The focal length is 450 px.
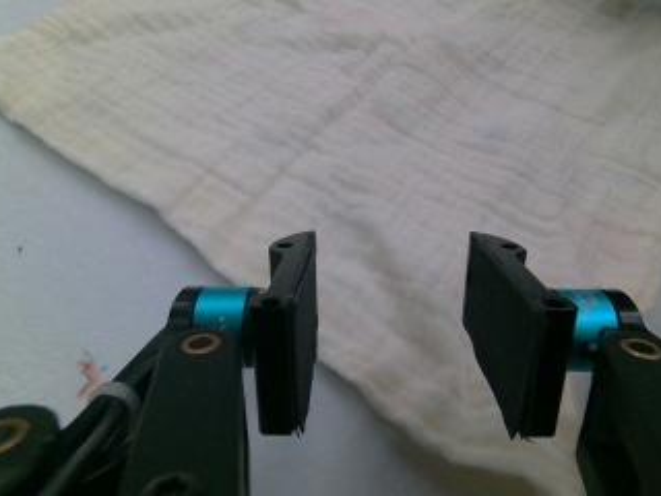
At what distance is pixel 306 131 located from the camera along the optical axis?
0.192 m

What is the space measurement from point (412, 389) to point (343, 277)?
0.136 feet

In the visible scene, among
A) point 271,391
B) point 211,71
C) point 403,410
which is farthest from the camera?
point 211,71

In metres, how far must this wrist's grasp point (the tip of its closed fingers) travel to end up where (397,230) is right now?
0.051

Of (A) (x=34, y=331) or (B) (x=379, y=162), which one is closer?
(A) (x=34, y=331)

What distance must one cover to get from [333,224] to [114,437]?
10.9 centimetres

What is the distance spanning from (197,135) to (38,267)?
0.253 ft

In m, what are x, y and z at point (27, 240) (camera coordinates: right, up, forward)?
(-0.100, 0.002, 0.151)

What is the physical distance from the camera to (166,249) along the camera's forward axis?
151 millimetres

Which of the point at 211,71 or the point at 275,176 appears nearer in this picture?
the point at 275,176

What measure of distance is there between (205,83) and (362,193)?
9.7 centimetres

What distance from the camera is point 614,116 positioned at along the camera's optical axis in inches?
8.32

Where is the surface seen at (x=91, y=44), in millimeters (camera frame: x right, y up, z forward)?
(-117, 100, 222)

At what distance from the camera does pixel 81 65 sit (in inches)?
8.34

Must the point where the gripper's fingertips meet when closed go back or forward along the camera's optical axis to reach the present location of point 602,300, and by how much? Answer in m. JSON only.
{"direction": "back", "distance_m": 0.035}

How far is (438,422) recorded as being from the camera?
12.0cm

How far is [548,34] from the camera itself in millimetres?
255

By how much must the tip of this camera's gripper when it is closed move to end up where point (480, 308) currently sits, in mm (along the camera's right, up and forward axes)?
(18, -7, -16)

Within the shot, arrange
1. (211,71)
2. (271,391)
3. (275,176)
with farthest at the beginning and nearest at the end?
1. (211,71)
2. (275,176)
3. (271,391)

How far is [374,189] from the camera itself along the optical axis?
0.565ft

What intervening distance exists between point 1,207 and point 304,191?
0.348ft

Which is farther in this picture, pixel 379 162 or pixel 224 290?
pixel 379 162

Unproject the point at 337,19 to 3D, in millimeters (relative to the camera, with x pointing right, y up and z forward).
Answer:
(4, 131, 255)

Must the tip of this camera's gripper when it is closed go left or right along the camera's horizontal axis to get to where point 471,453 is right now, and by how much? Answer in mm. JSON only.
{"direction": "right", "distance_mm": 22}

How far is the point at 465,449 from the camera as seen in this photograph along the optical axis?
0.116 meters

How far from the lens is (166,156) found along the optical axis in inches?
7.01

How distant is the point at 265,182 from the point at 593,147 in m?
0.147
